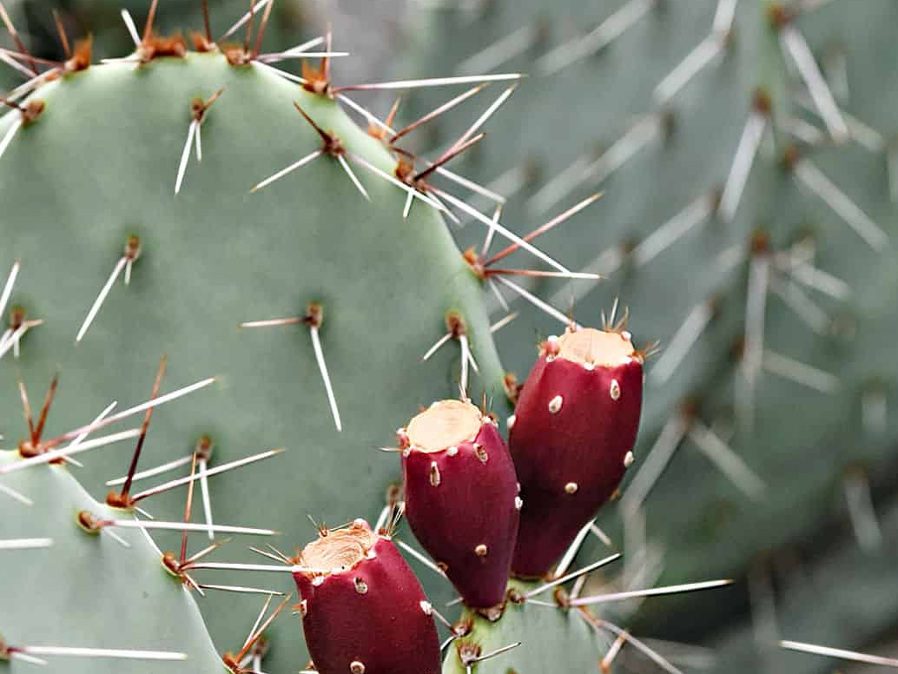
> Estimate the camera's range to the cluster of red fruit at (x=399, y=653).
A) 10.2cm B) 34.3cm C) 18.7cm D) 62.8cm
D)
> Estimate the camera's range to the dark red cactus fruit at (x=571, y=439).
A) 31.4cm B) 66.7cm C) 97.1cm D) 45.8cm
B)
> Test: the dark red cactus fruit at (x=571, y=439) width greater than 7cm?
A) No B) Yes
A)
